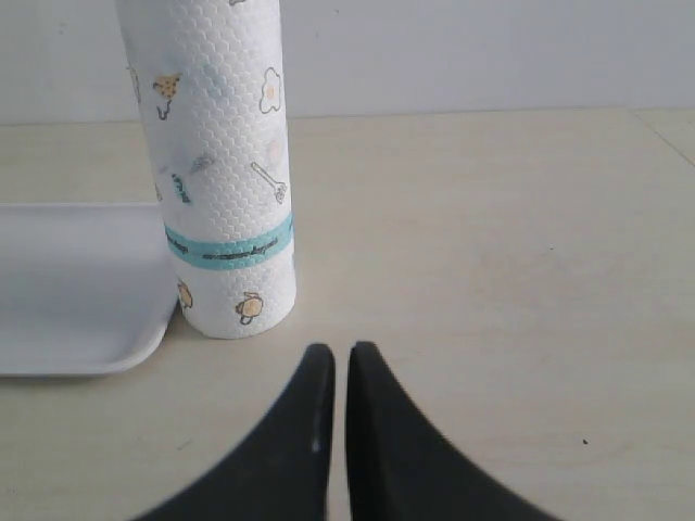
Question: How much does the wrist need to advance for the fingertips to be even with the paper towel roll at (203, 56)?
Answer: 0.177 meters

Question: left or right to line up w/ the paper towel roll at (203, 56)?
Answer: left

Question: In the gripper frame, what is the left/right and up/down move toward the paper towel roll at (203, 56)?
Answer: left by 0.067 meters / up by 0.063 meters

